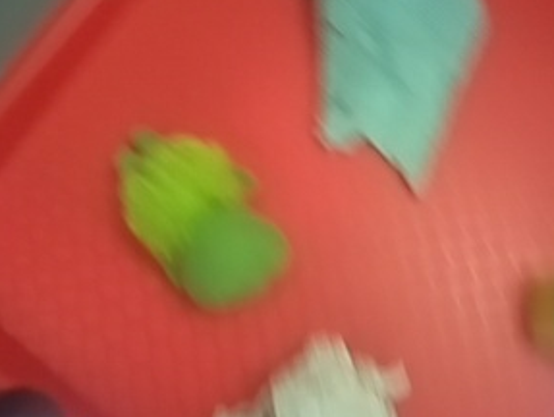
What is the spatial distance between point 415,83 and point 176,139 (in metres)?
0.092

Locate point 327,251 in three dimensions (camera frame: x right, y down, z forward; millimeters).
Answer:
(18, 16, 234)

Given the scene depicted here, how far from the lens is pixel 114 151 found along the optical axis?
0.247 metres

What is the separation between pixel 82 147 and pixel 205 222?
69 millimetres

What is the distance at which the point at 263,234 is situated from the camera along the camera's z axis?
213 millimetres

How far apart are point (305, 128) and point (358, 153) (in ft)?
0.073

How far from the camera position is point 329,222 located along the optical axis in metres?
0.236

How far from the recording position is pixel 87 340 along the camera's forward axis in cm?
23.5

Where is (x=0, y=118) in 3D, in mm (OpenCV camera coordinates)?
(-104, -34, 244)

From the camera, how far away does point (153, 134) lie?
24.6 centimetres

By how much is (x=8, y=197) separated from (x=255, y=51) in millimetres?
110

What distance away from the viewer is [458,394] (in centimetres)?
22.2

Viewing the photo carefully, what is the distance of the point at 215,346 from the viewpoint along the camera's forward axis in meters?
0.231

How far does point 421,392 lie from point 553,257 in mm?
69

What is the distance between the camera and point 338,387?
0.672 feet

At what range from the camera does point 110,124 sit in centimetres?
24.9

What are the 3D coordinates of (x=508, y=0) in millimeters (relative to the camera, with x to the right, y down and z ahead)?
(93, -84, 247)

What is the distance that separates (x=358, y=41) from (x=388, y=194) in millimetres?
59
